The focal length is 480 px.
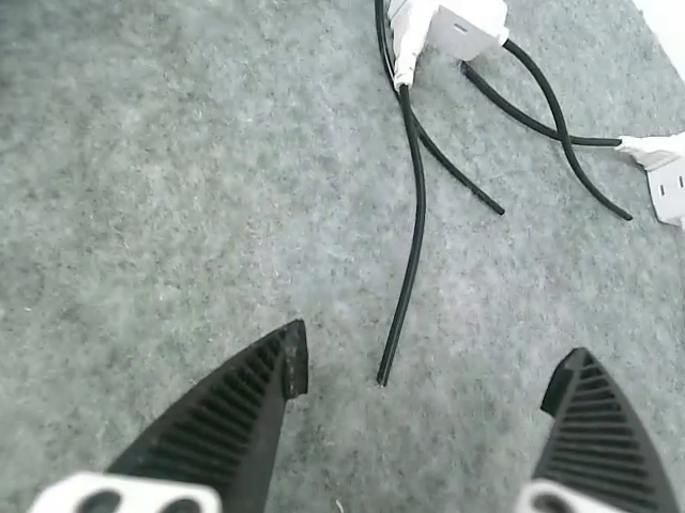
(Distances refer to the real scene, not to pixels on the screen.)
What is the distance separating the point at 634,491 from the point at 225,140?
15.9 cm

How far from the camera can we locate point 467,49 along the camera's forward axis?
23.6 cm

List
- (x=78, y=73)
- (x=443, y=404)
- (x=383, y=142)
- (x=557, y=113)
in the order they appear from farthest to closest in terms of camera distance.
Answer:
(x=557, y=113)
(x=383, y=142)
(x=443, y=404)
(x=78, y=73)

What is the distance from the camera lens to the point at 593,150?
11.20 inches

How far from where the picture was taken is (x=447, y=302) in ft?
0.671

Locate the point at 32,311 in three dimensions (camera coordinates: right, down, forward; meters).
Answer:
(-0.090, 0.015, 0.137)

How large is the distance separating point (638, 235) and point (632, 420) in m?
0.225

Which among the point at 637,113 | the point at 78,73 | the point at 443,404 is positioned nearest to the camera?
the point at 78,73

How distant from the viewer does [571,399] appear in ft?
0.331

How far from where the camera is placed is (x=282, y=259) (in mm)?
176

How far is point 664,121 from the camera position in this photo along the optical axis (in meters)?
0.333

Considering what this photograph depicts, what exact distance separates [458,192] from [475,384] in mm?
86

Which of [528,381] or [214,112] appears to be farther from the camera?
[528,381]

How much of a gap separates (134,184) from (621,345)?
0.239 metres

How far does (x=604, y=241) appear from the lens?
266 mm

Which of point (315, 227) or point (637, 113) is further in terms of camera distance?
point (637, 113)

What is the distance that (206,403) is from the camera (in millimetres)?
93

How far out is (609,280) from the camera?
25.9 cm

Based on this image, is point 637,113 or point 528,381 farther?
point 637,113

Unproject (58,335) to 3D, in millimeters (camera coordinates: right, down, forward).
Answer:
(-84, 22, 138)

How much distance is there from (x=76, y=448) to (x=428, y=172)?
16.8cm

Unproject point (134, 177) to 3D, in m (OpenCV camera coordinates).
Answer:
(-0.072, -0.026, 0.160)

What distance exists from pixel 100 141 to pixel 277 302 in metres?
0.079
